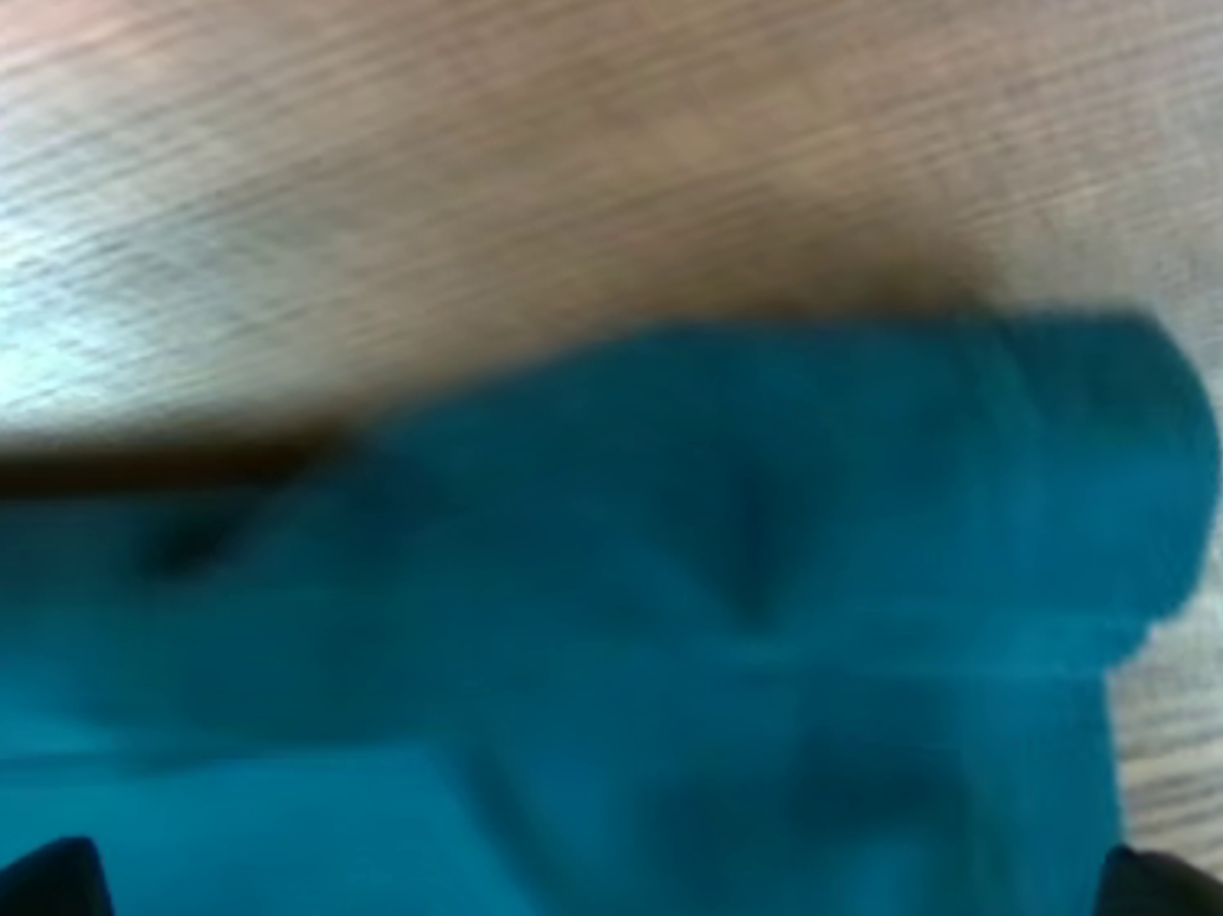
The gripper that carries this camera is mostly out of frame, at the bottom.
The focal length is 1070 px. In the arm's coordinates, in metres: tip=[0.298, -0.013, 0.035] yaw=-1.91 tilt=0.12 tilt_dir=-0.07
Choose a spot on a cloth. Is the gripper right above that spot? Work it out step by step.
Cloth: at (557, 727)
Where the gripper would land: (636, 674)
Offset right in the image ≈ -0.011 m
Offset up in the image ≈ -0.009 m
Image right, in the arm's axes = (cos(yaw), sin(yaw)) = (cos(-1.91), sin(-1.91)) = (-0.333, -0.943)
Image up, in the arm's axes = (-sin(yaw), cos(yaw)) = (0.943, -0.333)
Move = offset right × image right + offset up × image up = -0.011 × (-0.333, -0.943) + (-0.009) × (0.943, -0.333) = (-0.005, 0.013) m
Goal = tip + move = (0.298, -0.013) + (-0.005, 0.013) = (0.293, 0.000) m
Distance to move = √((-0.005)² + 0.013²) = 0.014 m
Lined up (within 0.02 m)? 0.014 < 0.02, so yes
